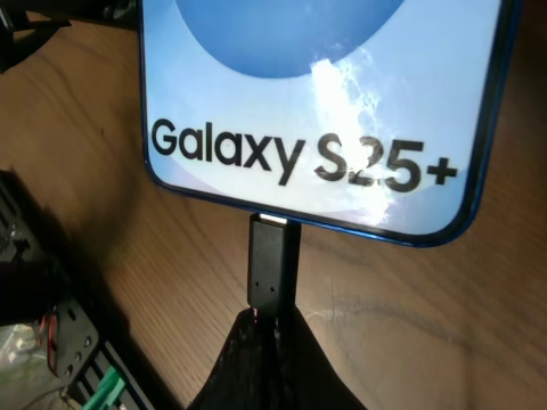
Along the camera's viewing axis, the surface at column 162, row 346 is 13 inches out.
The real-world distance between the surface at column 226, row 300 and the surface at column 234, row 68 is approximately 10 inches.
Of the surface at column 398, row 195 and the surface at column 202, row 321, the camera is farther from the surface at column 202, row 321.
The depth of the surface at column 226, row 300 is 12 inches.
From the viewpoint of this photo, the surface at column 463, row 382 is 9 inches away.
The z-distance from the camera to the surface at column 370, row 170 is 3 inches.
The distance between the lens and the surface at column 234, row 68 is 3 inches.
